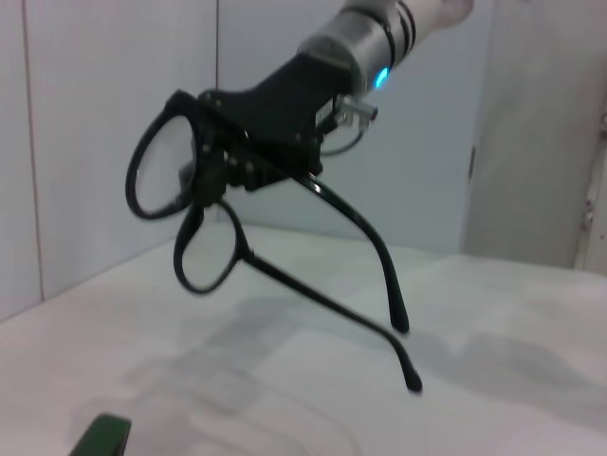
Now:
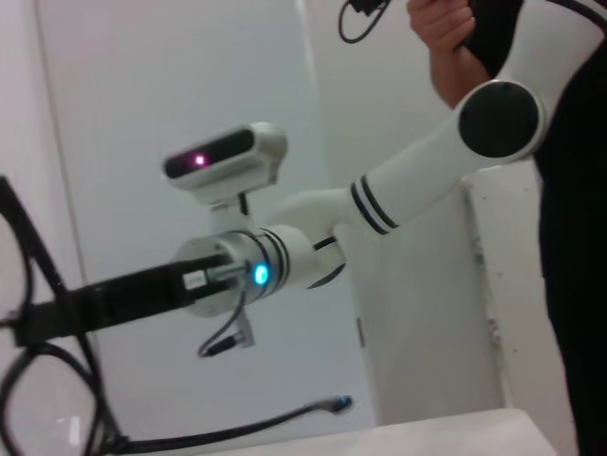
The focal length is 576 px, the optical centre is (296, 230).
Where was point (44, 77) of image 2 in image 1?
out of view
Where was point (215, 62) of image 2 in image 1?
out of view
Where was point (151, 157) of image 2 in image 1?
out of view
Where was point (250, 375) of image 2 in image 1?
[351, 175]
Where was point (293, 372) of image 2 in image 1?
[393, 184]
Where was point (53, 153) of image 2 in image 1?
out of view
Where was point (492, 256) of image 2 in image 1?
out of view
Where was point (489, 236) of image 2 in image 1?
out of view
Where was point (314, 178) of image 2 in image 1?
out of view
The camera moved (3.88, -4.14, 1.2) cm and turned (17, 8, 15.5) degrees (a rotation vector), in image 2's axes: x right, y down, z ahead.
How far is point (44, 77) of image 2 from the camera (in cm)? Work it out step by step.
Match in image 1: out of view, so can't triangulate
Estimated depth ≈ 86.2 cm
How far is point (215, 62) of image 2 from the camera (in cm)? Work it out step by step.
Match in image 1: out of view, so can't triangulate
Estimated depth ≈ 84.5 cm
